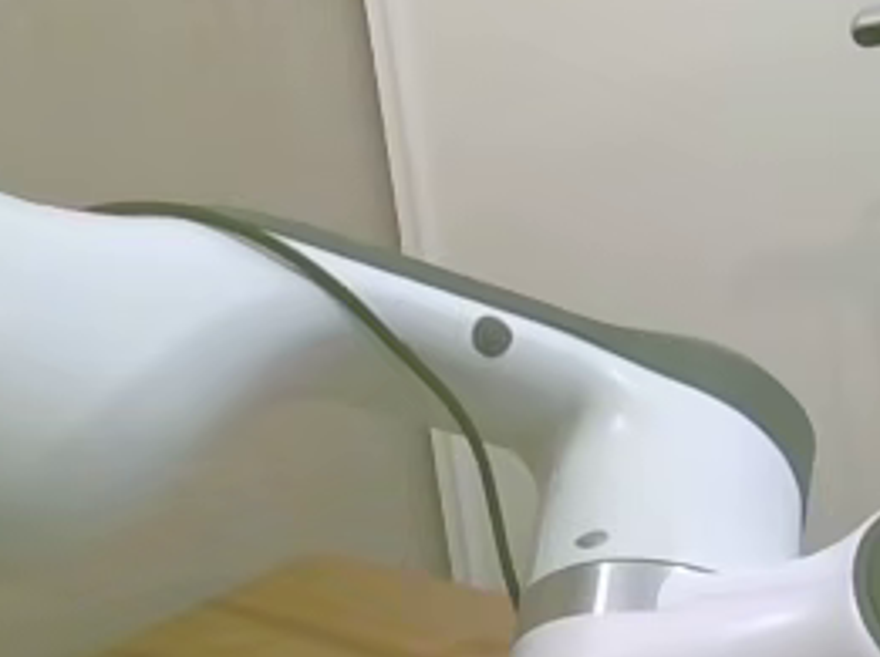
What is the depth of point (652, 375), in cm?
46.8
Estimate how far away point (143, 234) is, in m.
0.385
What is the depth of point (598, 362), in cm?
46.6
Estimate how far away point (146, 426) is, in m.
0.356
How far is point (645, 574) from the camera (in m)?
0.420
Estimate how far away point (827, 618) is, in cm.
38.2
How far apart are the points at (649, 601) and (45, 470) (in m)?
0.183
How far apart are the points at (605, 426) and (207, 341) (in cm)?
15.1
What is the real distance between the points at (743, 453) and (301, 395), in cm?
15.2
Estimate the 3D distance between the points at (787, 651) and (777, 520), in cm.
7.3
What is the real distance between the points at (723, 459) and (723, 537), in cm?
3.1
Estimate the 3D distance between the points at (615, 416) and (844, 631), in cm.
12.0
